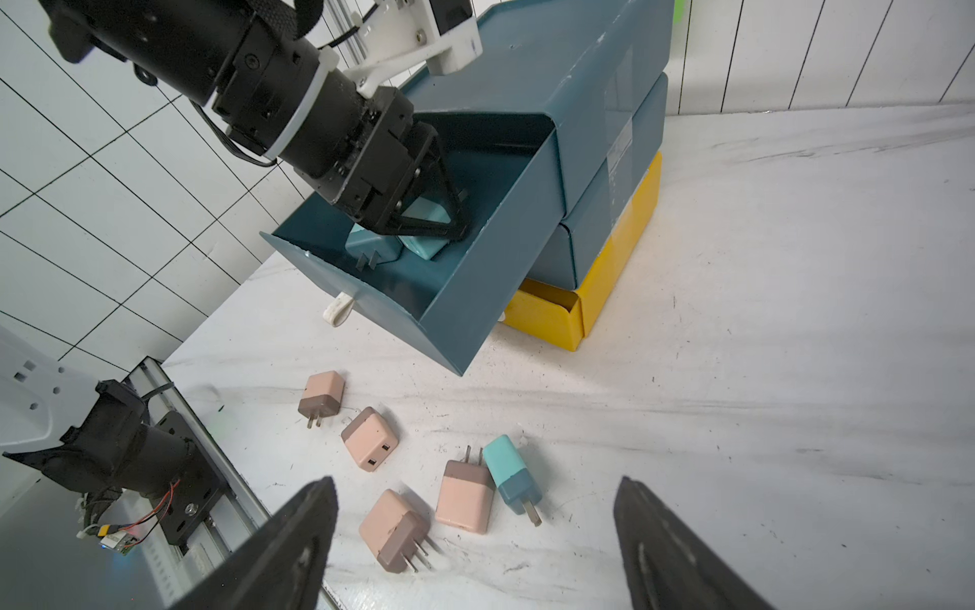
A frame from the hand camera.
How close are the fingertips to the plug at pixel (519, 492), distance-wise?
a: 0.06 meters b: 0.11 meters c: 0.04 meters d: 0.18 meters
d
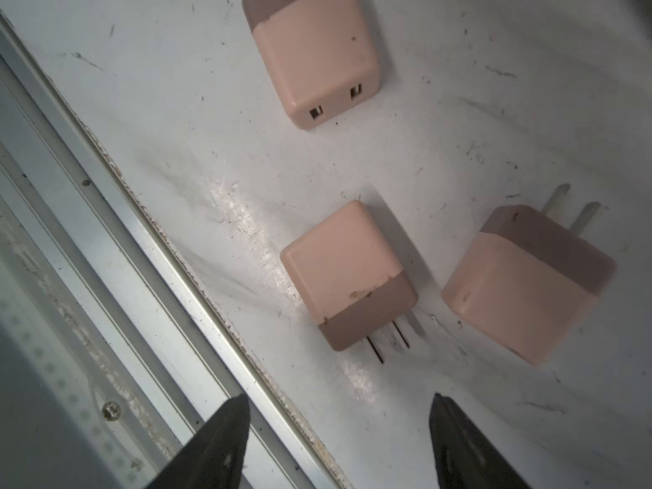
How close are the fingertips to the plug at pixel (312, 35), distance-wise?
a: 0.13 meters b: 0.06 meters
a
